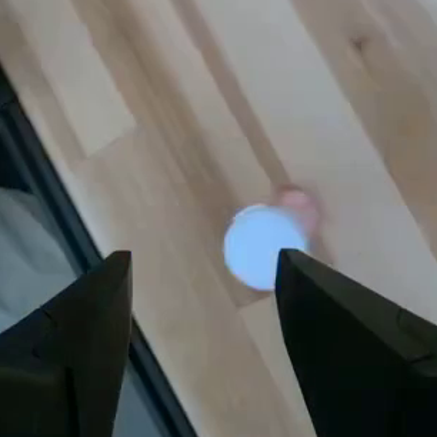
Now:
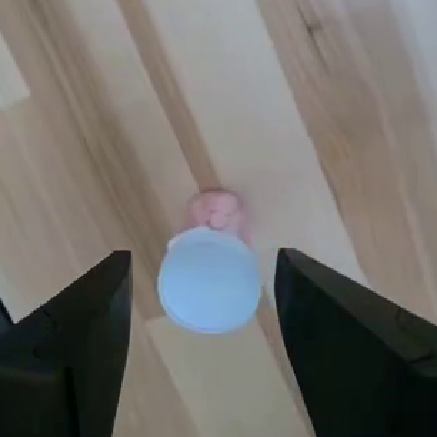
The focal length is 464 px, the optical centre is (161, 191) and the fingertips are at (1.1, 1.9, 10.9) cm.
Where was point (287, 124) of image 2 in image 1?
[348, 129]
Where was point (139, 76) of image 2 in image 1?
[218, 103]
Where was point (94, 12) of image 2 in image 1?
[181, 58]
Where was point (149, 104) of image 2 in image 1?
[228, 125]
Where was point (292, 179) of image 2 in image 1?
[356, 175]
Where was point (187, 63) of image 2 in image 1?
[256, 87]
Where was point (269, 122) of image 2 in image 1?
[330, 126]
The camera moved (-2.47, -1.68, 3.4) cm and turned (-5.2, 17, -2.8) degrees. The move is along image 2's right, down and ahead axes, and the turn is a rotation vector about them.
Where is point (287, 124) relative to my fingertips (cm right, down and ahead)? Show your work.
Match in image 1: (348, 129)
Lens distortion: small
Without the rotation = (348, 129) rotated by (5.2, -17, 2.8) degrees = (206, 97)
Shift in x = 206 − 287 = -81 px
Pixels from centre = 206 − 161 = 45 px
Depth = (focal length × move right − pixels from centre × move ahead) ÷ shift = (464 × (-2.47) − 45 × 3.4) ÷ (-81) = (-1146.08 − 153) ÷ (-81) = -1299.08 ÷ (-81) = 16.0 cm
Right of the camera = (x − centre x) × depth ÷ focal length = (287 − 161) × 16.0 ÷ 464 = 4.3 cm
Down from the camera = (y − centre y) × depth ÷ focal length = (124 − 191) × 16.0 ÷ 464 = -2.3 cm
Offset = (right, down, depth) − fingertips = (4.3, -2.3, 16.0) − (1.1, 1.9, 10.9) = (3.2, -4.2, 5.1) cm
Between the fingers? no
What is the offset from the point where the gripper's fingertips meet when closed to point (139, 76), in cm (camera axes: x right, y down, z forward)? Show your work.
Match in image 1: (218, 103)
Lens distortion: small
Without the rotation = (218, 103) rotated by (5.2, -17, 2.8) degrees = (84, 57)
Shift in x = 84 − 139 = -55 px
Pixels from centre = 84 − 161 = -77 px
Depth = (focal length × move right − pixels from centre × move ahead) ÷ shift = (464 × (-2.47) − (-77) × 3.4) ÷ (-55) = (-1146.08 − (-261.8)) ÷ (-55) = -884.28 ÷ (-55) = 16.1 cm
Right of the camera = (x − centre x) × depth ÷ focal length = (139 − 161) × 16.1 ÷ 464 = -0.8 cm
Down from the camera = (y − centre y) × depth ÷ focal length = (76 − 191) × 16.1 ÷ 464 = -4.0 cm
Offset = (right, down, depth) − fingertips = (-0.8, -4.0, 16.1) − (1.1, 1.9, 10.9) = (-1.9, -5.9, 5.2) cm
Between the fingers? no
